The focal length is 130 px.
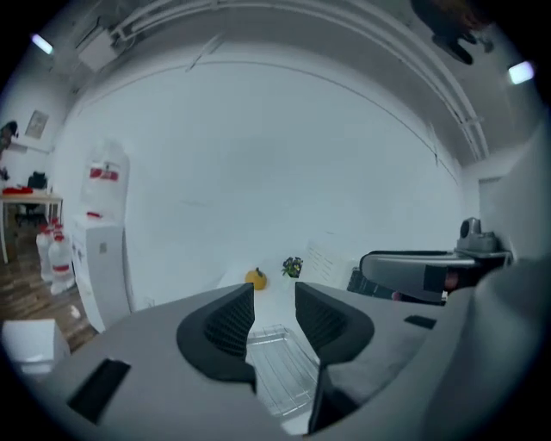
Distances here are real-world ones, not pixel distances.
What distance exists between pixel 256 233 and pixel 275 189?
0.23m

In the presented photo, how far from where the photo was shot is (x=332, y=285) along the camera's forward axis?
0.873 feet

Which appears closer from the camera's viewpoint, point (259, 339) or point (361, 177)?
point (259, 339)

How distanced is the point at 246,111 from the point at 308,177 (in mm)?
519

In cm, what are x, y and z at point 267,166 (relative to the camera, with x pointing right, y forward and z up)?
(-3.5, 62.4, 27.0)

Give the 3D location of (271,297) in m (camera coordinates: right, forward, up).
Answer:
(-0.011, 0.488, -0.318)

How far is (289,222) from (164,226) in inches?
26.50

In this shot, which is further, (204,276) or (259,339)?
(204,276)

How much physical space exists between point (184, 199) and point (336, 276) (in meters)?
0.73

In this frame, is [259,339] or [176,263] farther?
[176,263]

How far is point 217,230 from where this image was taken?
0.61 metres

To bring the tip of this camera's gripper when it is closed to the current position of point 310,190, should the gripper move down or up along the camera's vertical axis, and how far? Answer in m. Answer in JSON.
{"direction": "up", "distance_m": 0.205}

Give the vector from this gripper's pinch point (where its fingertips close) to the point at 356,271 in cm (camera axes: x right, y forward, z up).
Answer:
(18.0, 14.6, -6.4)

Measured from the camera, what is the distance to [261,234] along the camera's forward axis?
0.63m

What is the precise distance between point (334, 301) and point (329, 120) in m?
0.93

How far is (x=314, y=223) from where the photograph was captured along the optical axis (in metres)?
0.65

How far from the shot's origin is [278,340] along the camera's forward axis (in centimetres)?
27.1

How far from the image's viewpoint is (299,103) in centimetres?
62.7

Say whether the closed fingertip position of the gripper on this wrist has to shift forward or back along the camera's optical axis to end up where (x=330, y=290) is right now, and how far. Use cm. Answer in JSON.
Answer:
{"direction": "back", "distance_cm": 2.1}

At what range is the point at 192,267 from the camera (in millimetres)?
600

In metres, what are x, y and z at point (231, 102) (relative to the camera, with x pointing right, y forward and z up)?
(-0.256, 0.594, 0.697)

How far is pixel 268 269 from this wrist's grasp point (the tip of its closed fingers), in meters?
0.56

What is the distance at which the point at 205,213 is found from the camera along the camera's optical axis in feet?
1.98

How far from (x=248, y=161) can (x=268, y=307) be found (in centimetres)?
65.3

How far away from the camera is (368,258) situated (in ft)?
0.33
